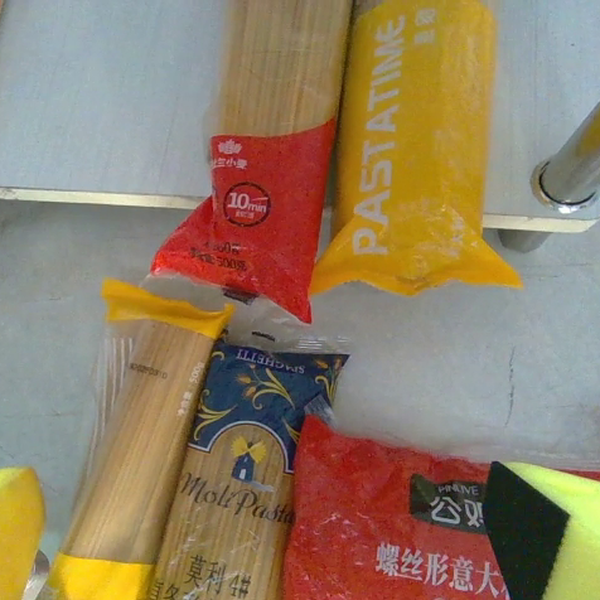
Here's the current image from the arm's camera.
Q1. Should a centred tool travel away from or towards the right side of the frame to grab the yellow pack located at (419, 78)?
A1. Towards.

Q2. Turning the photo upside down by spinning it 180 degrees, on which side would the yellow pack appear, left or right?
A2. Left.

